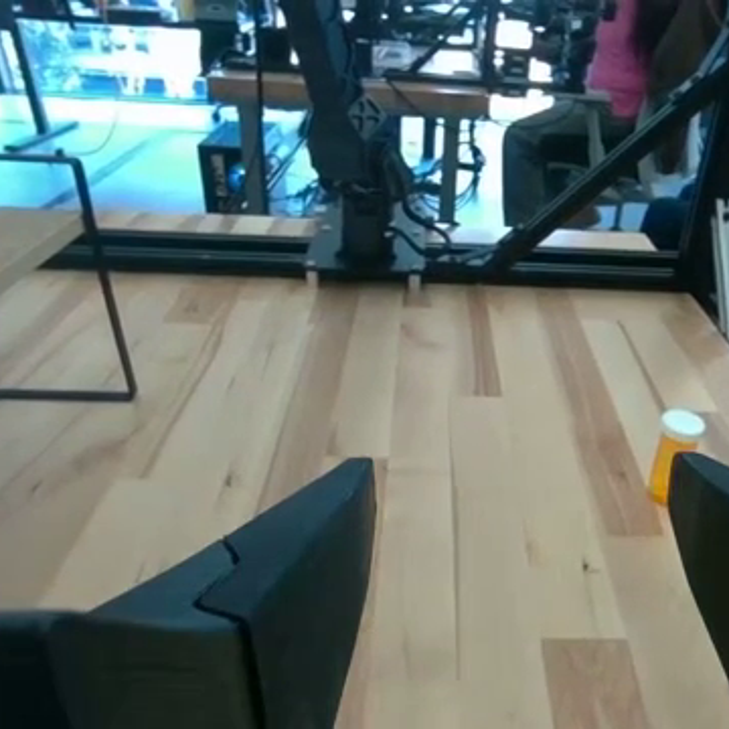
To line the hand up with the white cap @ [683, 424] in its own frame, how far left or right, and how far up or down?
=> 12.9 centimetres right, 11.8 centimetres down.
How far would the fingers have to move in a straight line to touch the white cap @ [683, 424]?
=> 33.2 centimetres.
